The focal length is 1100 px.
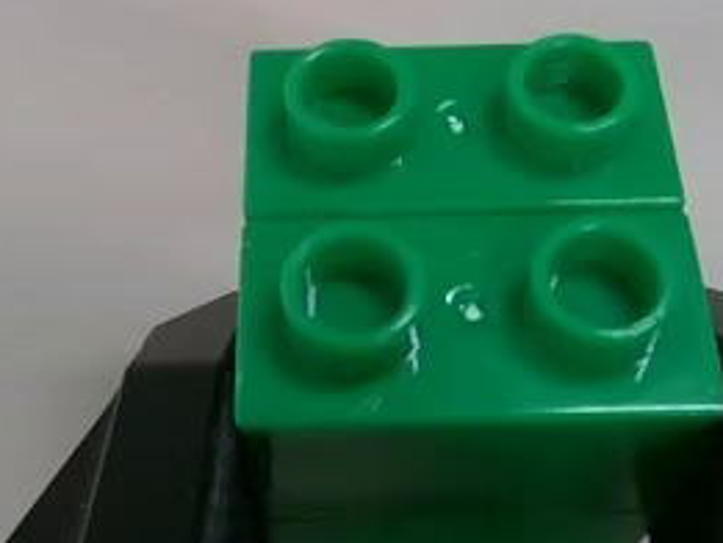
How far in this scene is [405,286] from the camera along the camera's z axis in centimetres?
7.5

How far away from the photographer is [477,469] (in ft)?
0.256

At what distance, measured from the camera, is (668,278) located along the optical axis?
0.242ft

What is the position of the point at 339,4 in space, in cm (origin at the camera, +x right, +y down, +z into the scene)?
(-0.3, -3.6, 14.5)

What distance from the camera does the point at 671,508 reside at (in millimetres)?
87

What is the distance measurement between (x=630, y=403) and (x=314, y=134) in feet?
0.098

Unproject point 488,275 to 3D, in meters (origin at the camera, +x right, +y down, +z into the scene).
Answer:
(0.009, 0.000, 0.078)

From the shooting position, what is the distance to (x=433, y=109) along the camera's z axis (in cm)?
8.7

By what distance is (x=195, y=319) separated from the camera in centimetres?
9.1

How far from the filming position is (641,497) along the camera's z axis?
3.31 inches

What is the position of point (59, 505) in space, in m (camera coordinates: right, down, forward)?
(-0.019, 0.015, 0.070)

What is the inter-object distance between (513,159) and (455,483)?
2.5cm

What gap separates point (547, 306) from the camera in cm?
7.3

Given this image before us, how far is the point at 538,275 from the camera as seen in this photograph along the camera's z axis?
7.4 centimetres
